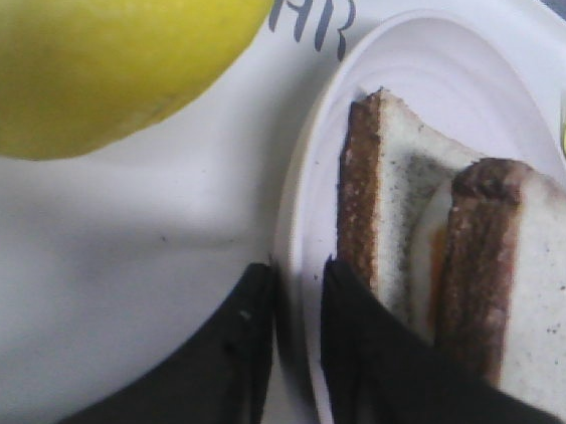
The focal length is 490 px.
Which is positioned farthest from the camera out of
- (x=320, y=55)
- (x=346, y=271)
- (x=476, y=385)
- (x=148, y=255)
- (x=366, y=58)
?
(x=320, y=55)

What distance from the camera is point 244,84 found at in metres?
0.164

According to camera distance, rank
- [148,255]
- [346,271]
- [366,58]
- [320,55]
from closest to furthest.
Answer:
[346,271] < [148,255] < [366,58] < [320,55]

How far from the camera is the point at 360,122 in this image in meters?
0.161

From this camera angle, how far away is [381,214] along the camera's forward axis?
0.491 ft

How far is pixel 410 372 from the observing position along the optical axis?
0.239 ft

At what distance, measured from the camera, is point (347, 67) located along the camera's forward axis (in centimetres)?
14.7

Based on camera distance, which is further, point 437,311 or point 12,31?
point 437,311

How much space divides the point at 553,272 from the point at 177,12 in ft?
0.442

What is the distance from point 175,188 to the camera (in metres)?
0.145

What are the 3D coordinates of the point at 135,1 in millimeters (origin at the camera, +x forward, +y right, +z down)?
(79, -24, -34)

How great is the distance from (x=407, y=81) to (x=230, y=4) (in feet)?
0.389

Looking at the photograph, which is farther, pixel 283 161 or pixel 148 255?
pixel 283 161

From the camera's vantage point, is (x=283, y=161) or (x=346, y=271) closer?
(x=346, y=271)

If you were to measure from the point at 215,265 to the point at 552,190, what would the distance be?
10.6cm

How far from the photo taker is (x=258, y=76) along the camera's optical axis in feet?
0.554

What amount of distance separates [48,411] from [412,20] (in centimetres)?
16.1

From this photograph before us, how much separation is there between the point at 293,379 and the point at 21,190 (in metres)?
0.079

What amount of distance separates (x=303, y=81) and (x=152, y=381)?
13.4cm

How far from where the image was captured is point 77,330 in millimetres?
125

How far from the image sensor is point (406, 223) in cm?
15.3

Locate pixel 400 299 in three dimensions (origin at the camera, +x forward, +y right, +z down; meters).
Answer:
(0.148, 0.035, 0.026)

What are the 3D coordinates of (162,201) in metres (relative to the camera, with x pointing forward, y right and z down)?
(0.142, -0.034, -0.003)
